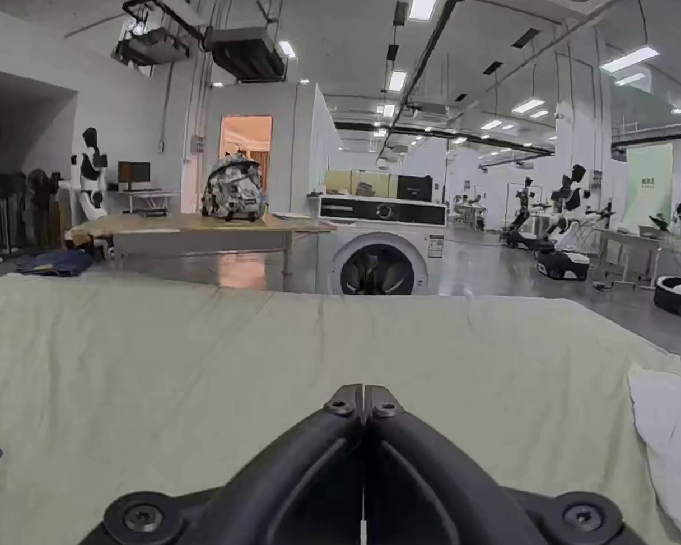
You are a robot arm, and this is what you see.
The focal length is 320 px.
Question: Which sits further from the lens, the spot at pixel (285, 259) or the spot at pixel (95, 208)? Use a full sentence.
Answer: Comparing how far the spot at pixel (95, 208) and the spot at pixel (285, 259) are from the camera, the farther is the spot at pixel (95, 208).

Question: farther from camera: the spot at pixel (598, 330) than the spot at pixel (509, 59)?
Answer: No.

Question: please estimate depth for the spot at pixel (355, 370)
(in m) Use a full sentence.
Answer: The spot at pixel (355, 370) lies at roughly 0.54 metres from the camera.

Question: What distance separates the spot at pixel (635, 162) from the camera (m)? Use a full sentence.
Answer: Judging by eye, the spot at pixel (635, 162) is 3.34 metres from the camera.

